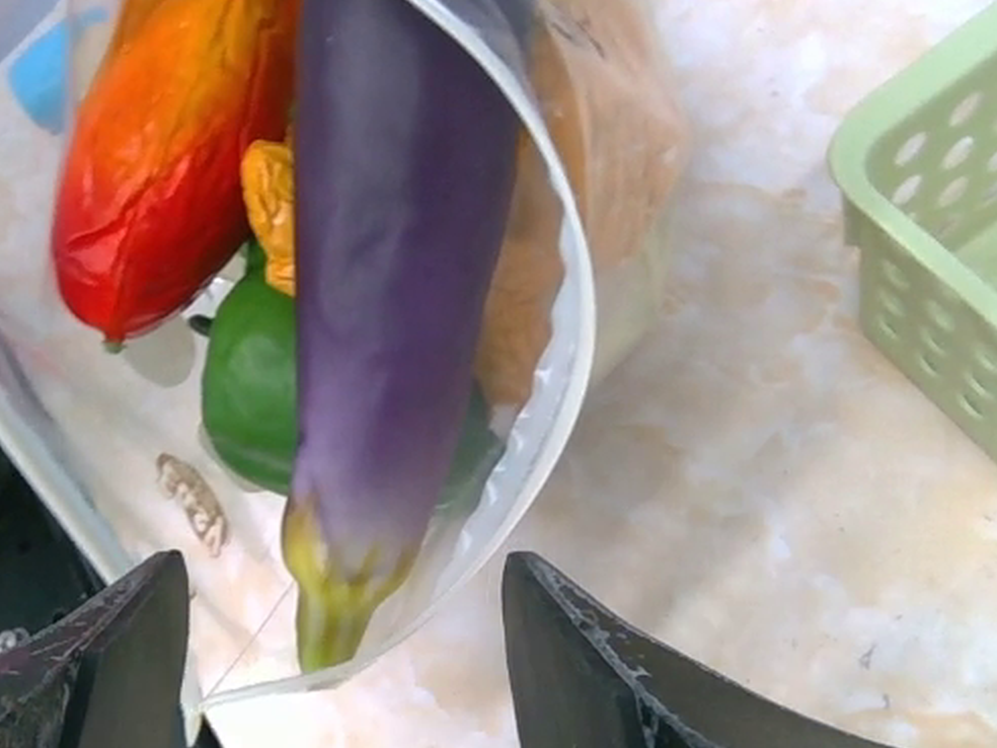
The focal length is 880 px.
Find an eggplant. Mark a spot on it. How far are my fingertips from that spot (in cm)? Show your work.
Where the fingertips would meet: at (346, 571), depth ~ 14.9 cm
Eggplant: at (408, 120), depth ~ 15.8 cm
Ahead = object depth - fingertip depth = 15.8 - 14.9 = 0.9 cm
Right of the fingertips ~ 1.1 cm
Down from the fingertips ~ -8.0 cm
Distance = sqrt(ahead**2 + right**2 + down**2) = sqrt(0.9**2 + 1.1**2 + (-8.0)**2) = 8.1 cm
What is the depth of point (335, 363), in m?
0.167
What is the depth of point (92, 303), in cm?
21.0
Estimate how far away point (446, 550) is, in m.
0.178
